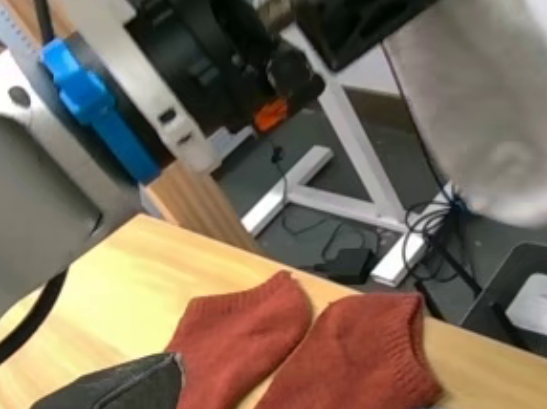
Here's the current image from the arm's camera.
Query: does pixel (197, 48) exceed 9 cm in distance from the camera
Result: yep
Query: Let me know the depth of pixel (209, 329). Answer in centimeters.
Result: 47.2 cm.
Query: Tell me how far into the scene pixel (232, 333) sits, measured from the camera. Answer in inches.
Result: Approximately 18.0 in.
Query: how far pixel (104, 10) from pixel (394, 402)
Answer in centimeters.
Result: 23.8 cm
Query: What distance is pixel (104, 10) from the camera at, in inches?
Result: About 8.0 in from the camera.
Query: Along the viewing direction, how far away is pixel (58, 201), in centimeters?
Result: It's about 22.0 cm away.
